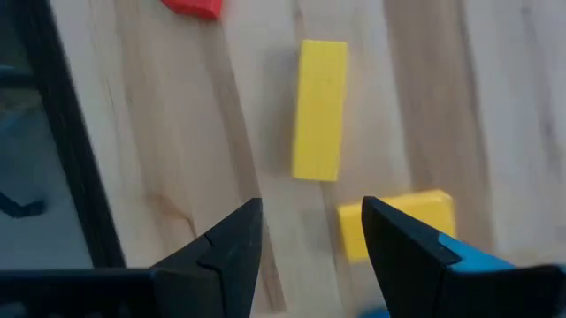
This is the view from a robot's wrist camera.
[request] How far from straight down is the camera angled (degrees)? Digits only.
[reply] 8
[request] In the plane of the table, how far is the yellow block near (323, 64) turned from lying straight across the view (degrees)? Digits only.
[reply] 86
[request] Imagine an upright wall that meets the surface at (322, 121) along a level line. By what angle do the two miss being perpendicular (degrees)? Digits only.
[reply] 1
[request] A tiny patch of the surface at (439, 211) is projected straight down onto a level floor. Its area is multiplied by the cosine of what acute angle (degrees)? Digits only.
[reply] 10
